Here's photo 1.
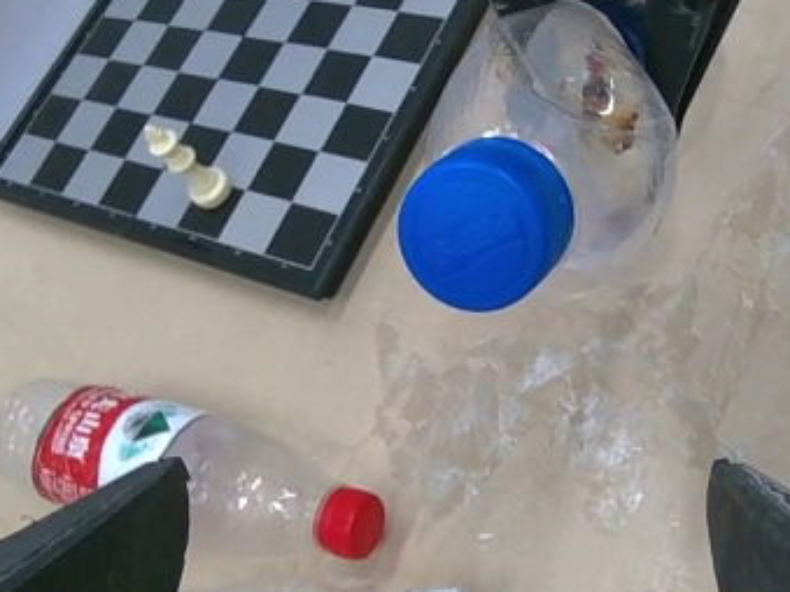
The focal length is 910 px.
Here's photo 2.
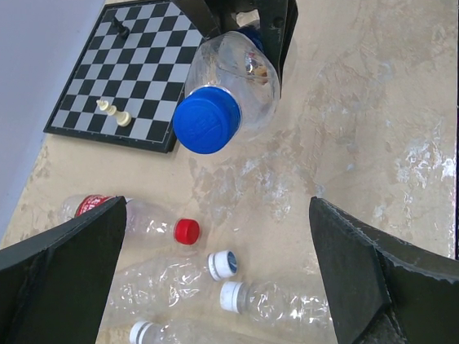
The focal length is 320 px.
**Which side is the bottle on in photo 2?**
Left.

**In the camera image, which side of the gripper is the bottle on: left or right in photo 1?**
Left.

